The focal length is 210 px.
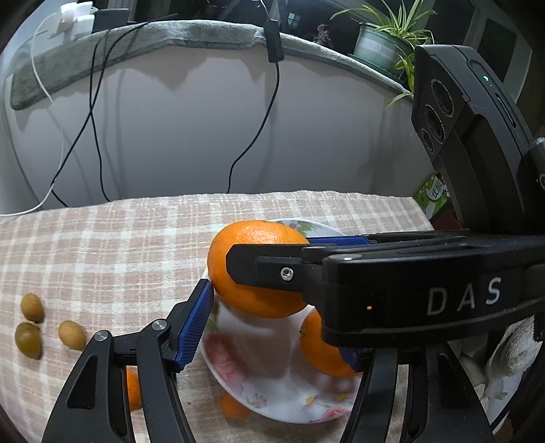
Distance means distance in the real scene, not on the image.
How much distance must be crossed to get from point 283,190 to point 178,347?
0.455m

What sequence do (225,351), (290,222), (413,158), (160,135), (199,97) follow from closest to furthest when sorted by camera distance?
(225,351)
(290,222)
(199,97)
(160,135)
(413,158)

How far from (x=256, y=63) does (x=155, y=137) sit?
201 mm

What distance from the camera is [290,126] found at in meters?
0.365

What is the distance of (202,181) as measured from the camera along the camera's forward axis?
40.1 centimetres

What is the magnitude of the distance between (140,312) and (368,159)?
21.94 inches

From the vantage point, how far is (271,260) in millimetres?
78

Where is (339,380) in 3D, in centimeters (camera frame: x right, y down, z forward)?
(5.4, 12.6, 12.8)

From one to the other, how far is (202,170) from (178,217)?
19.7 cm

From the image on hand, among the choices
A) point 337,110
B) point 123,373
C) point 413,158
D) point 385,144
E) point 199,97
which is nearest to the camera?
point 123,373

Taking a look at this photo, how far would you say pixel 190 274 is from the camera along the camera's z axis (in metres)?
0.176

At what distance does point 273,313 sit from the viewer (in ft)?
0.339

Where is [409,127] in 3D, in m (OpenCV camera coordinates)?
(0.356, -0.246, 0.429)

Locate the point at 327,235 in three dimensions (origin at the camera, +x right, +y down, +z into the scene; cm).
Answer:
(5.5, 1.4, 20.9)

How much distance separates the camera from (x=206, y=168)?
15.09 inches

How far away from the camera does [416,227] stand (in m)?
0.326

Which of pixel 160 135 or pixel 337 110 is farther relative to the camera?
pixel 337 110

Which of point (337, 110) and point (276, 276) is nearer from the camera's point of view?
point (276, 276)

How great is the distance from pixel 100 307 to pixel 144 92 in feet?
0.946

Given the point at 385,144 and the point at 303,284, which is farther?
the point at 385,144

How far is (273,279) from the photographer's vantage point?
77 mm

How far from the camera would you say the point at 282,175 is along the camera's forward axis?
458 mm

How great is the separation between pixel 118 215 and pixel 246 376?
0.202 metres
